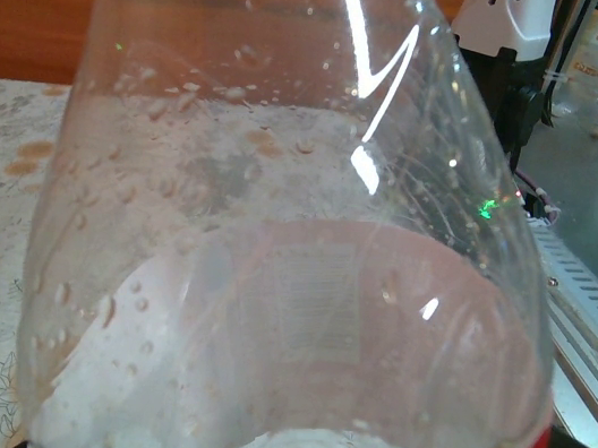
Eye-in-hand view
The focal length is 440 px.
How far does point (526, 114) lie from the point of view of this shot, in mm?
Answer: 354 millimetres
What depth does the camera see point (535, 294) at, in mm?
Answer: 334 millimetres
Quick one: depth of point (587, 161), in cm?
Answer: 59.8 centimetres
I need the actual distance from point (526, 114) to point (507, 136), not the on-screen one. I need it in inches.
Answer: 0.8 inches
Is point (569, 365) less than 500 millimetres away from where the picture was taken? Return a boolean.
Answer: True
